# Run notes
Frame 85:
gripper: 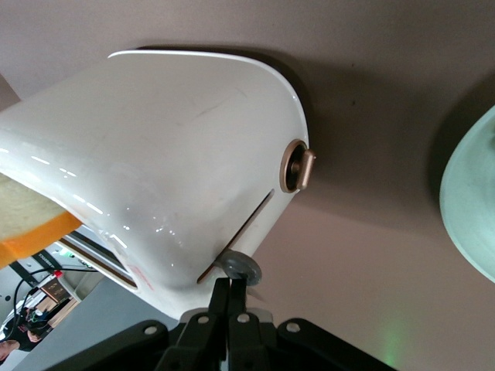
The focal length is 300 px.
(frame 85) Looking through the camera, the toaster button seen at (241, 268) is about 154 millimeters away.
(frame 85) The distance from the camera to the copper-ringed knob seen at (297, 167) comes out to 214 millimeters.
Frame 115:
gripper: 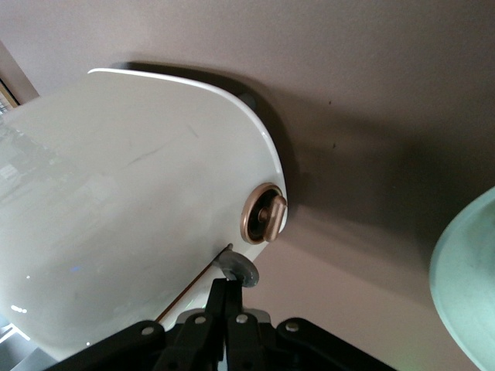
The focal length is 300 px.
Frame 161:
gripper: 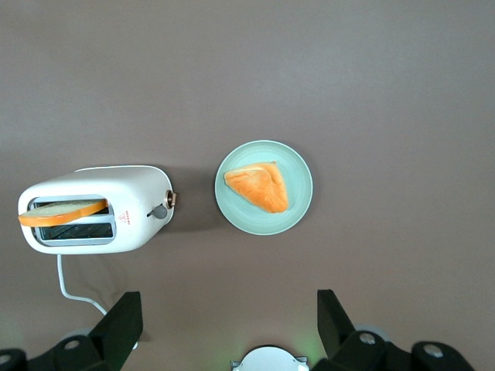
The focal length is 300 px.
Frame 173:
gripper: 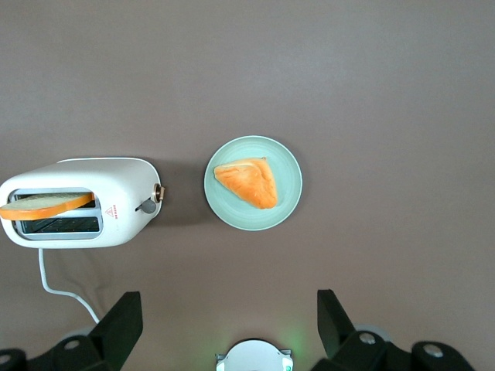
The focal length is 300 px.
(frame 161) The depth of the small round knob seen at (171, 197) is 605 millimeters.
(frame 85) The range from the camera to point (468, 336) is 299 millimeters.
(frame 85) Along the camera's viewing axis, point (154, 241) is 138 millimeters out.
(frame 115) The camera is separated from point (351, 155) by 168 millimeters.
